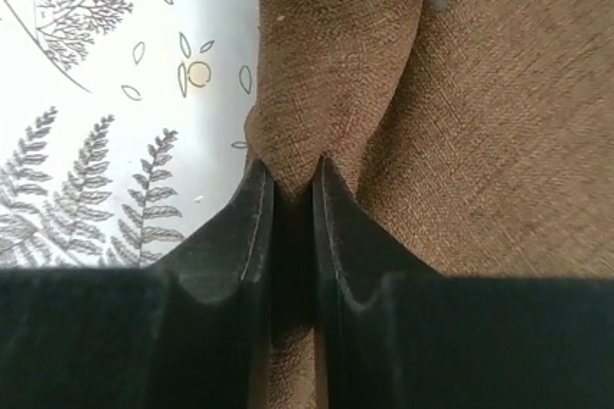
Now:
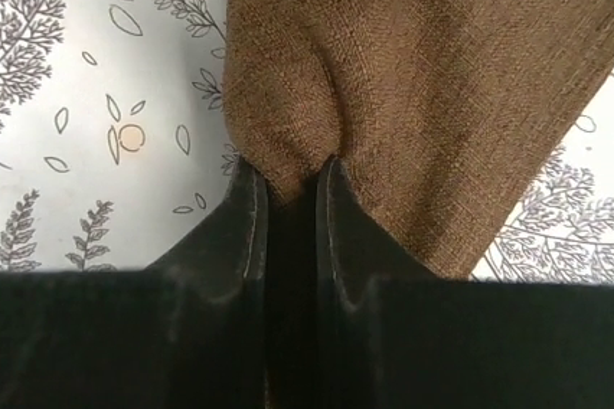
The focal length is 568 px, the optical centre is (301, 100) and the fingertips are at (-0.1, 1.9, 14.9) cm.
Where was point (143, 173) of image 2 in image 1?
[207, 107]
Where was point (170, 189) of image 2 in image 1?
[230, 124]
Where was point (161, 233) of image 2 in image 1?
[217, 164]
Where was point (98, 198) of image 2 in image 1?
[165, 126]
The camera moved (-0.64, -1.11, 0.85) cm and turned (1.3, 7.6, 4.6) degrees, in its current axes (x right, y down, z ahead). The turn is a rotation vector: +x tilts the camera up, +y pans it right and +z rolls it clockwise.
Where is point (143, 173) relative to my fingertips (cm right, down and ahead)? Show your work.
Match in image 1: (207, 107)
Lens distortion: small
Without the rotation = (207, 107) rotated by (-1.3, -7.6, -4.6) degrees = (129, 131)
Shift in y = 131 - 173 = -42 px
Pixels from centre = 131 - 100 = 31 px
Depth = (focal length · move down - pixels from centre · move ahead) / shift = (568 · (-1.11) - 31 · 0.85) / (-42) = (-630.48 - 26.35) / (-42) = -656.83 / (-42) = 15.6 cm
Right of the camera = (x - centre x) · depth / focal length = (143 - 301) · 15.6 / 568 = -4.3 cm
Down from the camera = (y - centre y) · depth / focal length = (173 - 100) · 15.6 / 568 = 2.0 cm
Offset = (right, down, depth) - fingertips = (-4.3, 2.0, 15.6) - (-0.1, 1.9, 14.9) = (-4.2, 0.1, 0.7) cm
Between the fingers? maybe
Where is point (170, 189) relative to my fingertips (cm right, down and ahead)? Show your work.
Match in image 1: (230, 124)
Lens distortion: small
Without the rotation = (230, 124) rotated by (-1.3, -7.6, -4.6) degrees = (154, 147)
Shift in y = 147 - 189 = -42 px
Pixels from centre = 147 - 100 = 47 px
Depth = (focal length · move down - pixels from centre · move ahead) / shift = (568 · (-1.11) - 47 · 0.85) / (-42) = (-630.48 - 39.95) / (-42) = -670.43 / (-42) = 16.0 cm
Right of the camera = (x - centre x) · depth / focal length = (170 - 301) · 16.0 / 568 = -3.7 cm
Down from the camera = (y - centre y) · depth / focal length = (189 - 100) · 16.0 / 568 = 2.5 cm
Offset = (right, down, depth) - fingertips = (-3.7, 2.5, 16.0) - (-0.1, 1.9, 14.9) = (-3.6, 0.6, 1.1) cm
Between the fingers? maybe
